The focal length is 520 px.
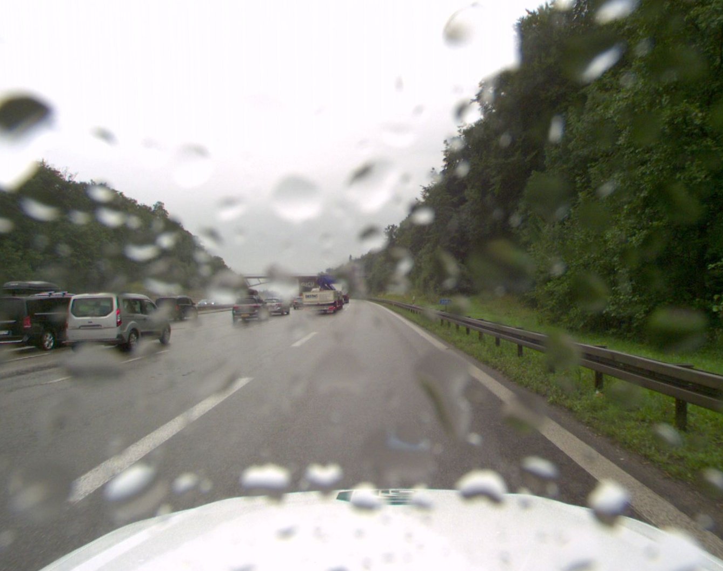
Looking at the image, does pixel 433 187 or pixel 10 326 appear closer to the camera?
pixel 10 326

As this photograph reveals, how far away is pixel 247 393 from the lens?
810 cm

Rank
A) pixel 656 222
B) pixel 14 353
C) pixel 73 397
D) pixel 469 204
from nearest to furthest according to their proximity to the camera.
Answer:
pixel 73 397 < pixel 656 222 < pixel 14 353 < pixel 469 204

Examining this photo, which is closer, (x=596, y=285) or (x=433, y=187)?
(x=596, y=285)

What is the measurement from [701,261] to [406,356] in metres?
9.26

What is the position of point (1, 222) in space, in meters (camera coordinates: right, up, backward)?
(-53.49, 9.19, -79.42)

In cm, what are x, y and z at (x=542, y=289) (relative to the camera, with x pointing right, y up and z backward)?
(878, -20, -2520)

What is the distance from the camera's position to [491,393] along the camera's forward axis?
7.64 metres

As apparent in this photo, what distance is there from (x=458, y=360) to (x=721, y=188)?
9.06 m

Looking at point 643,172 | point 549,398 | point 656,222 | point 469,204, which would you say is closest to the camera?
point 549,398

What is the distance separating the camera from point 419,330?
68.3ft

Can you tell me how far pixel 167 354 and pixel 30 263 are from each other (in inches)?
3140

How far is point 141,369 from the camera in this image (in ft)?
37.8

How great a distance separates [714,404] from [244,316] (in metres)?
30.4

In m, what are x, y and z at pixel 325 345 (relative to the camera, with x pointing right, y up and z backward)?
(-1.09, -1.80, -15.97)

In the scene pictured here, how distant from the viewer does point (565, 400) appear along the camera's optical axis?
6.70m

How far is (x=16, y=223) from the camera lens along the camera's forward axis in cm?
8122

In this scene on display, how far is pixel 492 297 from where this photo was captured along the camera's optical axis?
170 ft

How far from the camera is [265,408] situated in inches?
283

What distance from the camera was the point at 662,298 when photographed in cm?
1489

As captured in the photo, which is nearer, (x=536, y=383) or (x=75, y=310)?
(x=536, y=383)

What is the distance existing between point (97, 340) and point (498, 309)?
31586mm

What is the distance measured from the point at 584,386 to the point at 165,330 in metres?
15.1
